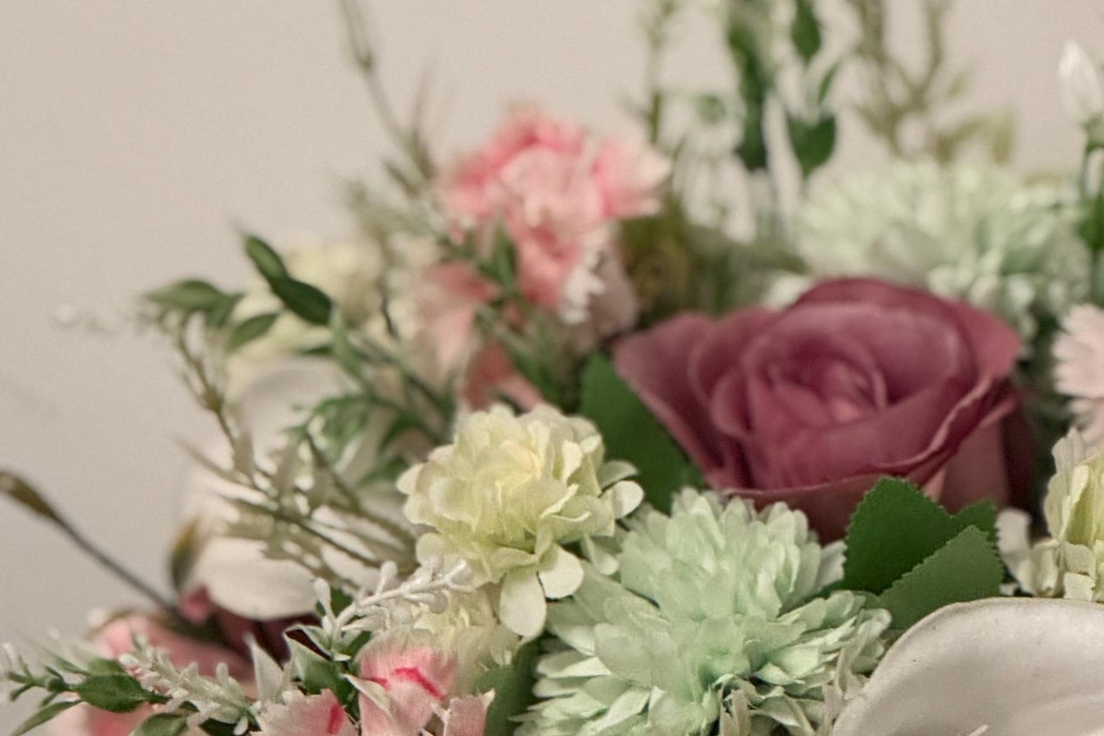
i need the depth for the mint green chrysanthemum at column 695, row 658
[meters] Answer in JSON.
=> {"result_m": 0.397}
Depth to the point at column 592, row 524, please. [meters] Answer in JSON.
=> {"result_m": 0.418}
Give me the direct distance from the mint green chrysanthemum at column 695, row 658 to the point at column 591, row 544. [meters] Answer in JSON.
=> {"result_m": 0.036}
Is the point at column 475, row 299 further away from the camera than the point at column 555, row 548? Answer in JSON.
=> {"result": true}
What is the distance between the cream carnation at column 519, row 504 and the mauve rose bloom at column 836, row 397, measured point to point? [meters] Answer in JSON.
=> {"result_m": 0.091}
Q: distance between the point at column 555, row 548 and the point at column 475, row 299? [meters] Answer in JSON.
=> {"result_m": 0.120}
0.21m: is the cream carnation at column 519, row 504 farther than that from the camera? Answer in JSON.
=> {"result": true}
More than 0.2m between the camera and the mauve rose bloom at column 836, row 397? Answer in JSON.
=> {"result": true}
